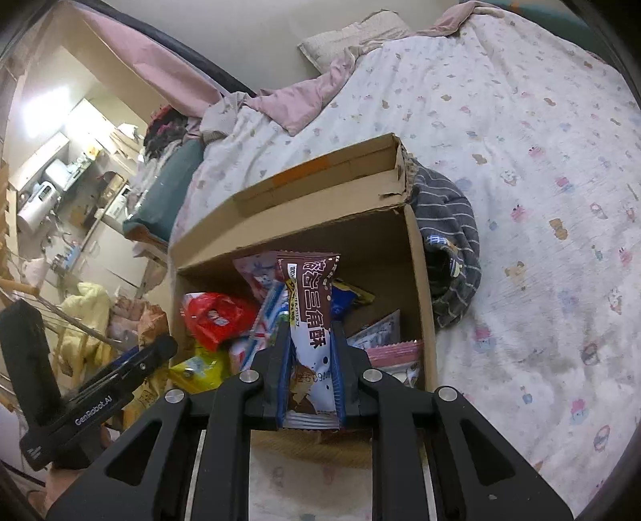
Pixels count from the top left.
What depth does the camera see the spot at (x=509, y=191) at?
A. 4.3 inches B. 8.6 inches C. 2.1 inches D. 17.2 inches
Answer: B
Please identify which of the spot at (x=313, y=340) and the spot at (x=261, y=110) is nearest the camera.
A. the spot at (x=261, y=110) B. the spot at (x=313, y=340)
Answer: B
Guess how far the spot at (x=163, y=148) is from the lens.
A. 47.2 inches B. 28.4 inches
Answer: B
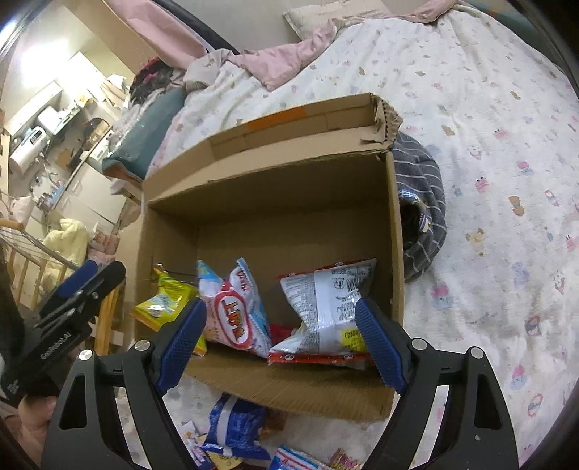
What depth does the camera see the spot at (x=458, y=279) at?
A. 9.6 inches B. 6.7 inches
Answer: B
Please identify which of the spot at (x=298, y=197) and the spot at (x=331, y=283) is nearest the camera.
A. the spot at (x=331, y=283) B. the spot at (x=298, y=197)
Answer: A
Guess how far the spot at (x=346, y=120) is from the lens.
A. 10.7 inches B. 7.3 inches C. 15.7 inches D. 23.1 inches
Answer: A
